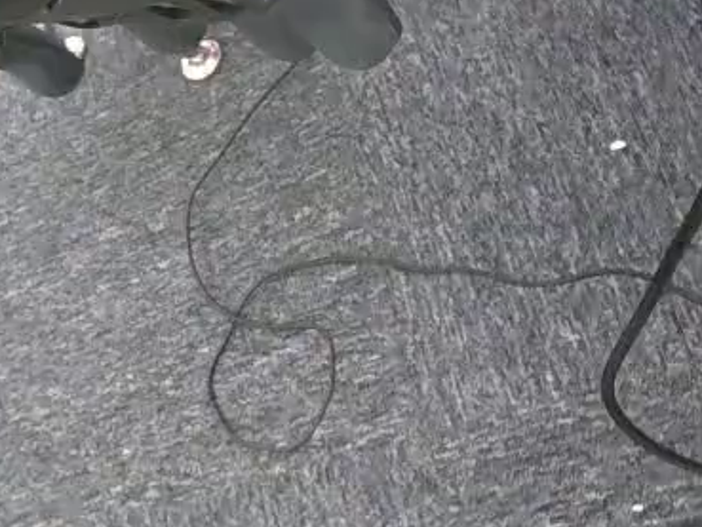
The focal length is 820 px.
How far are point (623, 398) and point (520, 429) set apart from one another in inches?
2.79

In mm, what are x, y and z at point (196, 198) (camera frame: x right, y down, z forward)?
(-154, -64, 801)

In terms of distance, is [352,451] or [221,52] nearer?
[352,451]

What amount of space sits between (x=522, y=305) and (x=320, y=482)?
0.208m

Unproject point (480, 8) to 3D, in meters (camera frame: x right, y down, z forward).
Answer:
(0.108, -0.224, 0.767)

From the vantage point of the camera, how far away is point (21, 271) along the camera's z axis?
854mm

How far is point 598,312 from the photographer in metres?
0.633

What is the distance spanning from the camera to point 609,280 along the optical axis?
0.639 meters

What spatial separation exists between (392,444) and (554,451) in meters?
0.117

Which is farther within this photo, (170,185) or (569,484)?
(170,185)

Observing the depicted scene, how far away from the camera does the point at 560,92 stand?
0.710m

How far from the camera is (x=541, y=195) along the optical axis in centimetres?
68.3

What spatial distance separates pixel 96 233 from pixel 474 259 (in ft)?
1.295

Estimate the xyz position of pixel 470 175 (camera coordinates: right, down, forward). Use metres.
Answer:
(0.093, -0.071, 0.710)

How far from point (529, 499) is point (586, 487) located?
0.038 m

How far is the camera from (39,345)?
0.808m

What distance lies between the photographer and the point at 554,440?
60.8 centimetres

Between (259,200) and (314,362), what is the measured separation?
6.79 inches

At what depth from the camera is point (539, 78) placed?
0.721 meters

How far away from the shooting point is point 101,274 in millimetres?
810
